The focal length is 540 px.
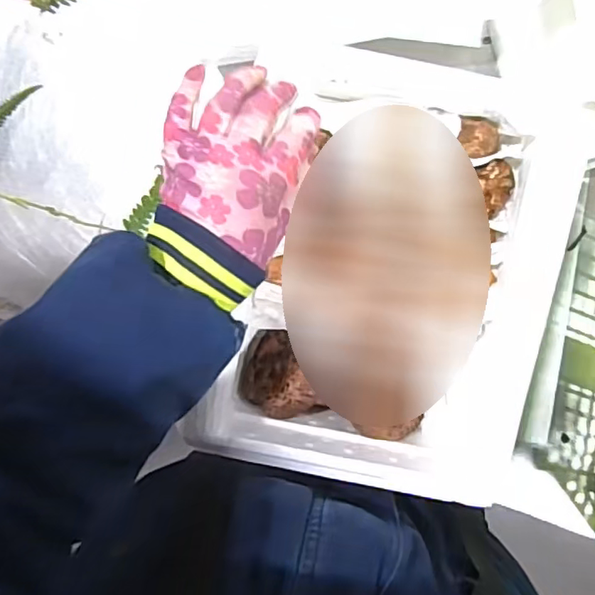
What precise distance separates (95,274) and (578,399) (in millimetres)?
429

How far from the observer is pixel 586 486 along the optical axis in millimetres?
510

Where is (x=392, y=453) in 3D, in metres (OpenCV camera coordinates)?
(0.072, 0.112, 0.412)

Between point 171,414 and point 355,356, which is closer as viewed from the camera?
point 171,414

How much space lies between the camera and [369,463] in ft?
1.314

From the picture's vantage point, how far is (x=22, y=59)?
20.13 inches

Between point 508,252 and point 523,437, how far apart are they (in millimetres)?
198

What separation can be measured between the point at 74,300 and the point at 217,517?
17.3 centimetres

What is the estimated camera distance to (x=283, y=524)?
13.56 inches

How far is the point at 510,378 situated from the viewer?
404 millimetres

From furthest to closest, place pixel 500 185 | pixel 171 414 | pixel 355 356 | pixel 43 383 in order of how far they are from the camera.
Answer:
pixel 355 356 → pixel 500 185 → pixel 171 414 → pixel 43 383

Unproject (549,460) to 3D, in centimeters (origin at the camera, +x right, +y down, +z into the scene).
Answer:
(23.5, 14.9, 50.1)

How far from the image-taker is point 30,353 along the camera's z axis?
27.9 centimetres

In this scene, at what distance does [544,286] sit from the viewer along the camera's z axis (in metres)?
0.383

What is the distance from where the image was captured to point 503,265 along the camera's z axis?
1.342ft

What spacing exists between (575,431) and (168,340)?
1.300 ft

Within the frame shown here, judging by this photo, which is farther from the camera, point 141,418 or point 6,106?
point 6,106

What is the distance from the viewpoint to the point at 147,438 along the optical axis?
0.317 metres

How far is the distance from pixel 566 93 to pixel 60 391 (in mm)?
434

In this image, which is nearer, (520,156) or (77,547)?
(77,547)

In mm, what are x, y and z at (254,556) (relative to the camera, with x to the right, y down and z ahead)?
(-20, 138, 327)

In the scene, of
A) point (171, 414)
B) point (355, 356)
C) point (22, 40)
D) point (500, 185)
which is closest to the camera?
point (171, 414)

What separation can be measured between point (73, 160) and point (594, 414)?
53.7 cm
